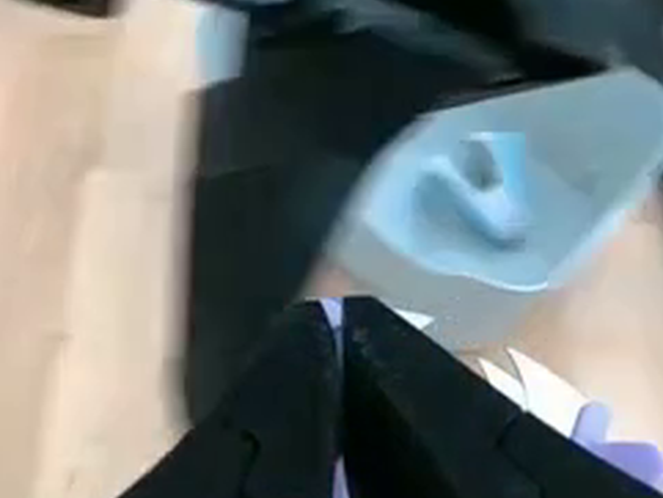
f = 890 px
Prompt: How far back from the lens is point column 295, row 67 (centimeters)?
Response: Around 15 cm.

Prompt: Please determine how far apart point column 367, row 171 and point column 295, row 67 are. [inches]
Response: Close to 1 in.

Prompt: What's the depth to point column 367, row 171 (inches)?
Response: Around 6 in.

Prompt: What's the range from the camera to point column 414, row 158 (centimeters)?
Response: Maybe 47 cm.

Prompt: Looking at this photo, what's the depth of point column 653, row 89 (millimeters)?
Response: I'd estimate 407 mm.

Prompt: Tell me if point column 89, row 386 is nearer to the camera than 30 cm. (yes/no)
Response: no

